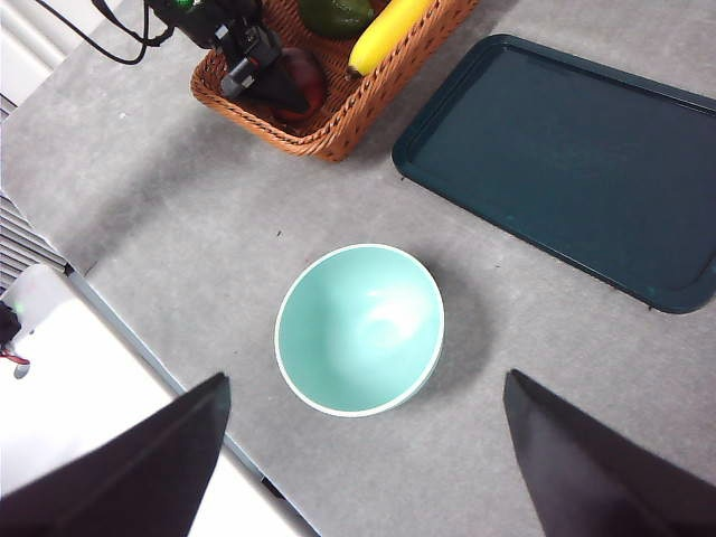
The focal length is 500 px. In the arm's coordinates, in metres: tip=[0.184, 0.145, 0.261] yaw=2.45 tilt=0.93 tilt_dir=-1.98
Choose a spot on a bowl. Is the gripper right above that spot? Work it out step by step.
Bowl: at (360, 327)
Where the gripper would land: (496, 488)
Gap right in the image ≈ -0.087 m
Gap up in the image ≈ 0.113 m
Image right, in the arm's axes = (cos(yaw), sin(yaw)) = (cos(2.45), sin(2.45)) = (-0.770, 0.638)
Image up, in the arm's axes = (-sin(yaw), cos(yaw)) = (-0.638, -0.770)
Move = gap right × image right + gap up × image up = -0.087 × (-0.770, 0.638) + 0.113 × (-0.638, -0.770) = (-0.005, -0.143) m
Goal = tip + move = (0.184, 0.145) + (-0.005, -0.143) = (0.179, 0.002) m
Distance to move = √((-0.005)² + (-0.143)²) = 0.143 m
Lined up (within 0.02 m)? 0.143 ≥ 0.02, so no
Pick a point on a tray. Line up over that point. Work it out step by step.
Tray: at (559, 168)
Where the gripper would land: (496, 488)
Gap right in the image ≈ 0.077 m
Gap up in the image ≈ 0.226 m
Image right, in the arm's axes = (cos(yaw), sin(yaw)) = (cos(2.45), sin(2.45)) = (-0.770, 0.638)
Image up, in the arm's axes = (-sin(yaw), cos(yaw)) = (-0.638, -0.770)
Move = gap right × image right + gap up × image up = 0.077 × (-0.770, 0.638) + 0.226 × (-0.638, -0.770) = (-0.203, -0.125) m
Goal = tip + move = (0.184, 0.145) + (-0.203, -0.125) = (-0.019, 0.020) m
Distance to move = √((-0.203)² + (-0.125)²) = 0.238 m
Lined up before the move (within 0.02 m)? 0.238 ≥ 0.02, so no
